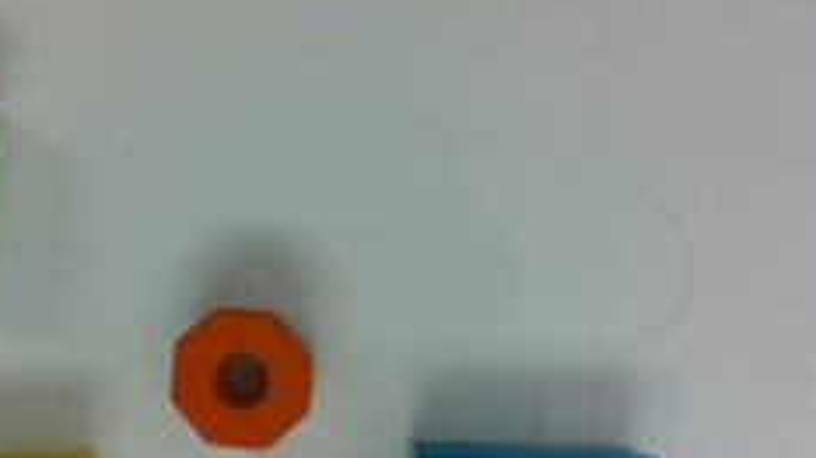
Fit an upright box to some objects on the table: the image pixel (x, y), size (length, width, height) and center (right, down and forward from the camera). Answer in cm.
orange octagonal block: [239, 379], [3.9, 3.8, 2.9], [-4.8, 4.4, 31.1] cm

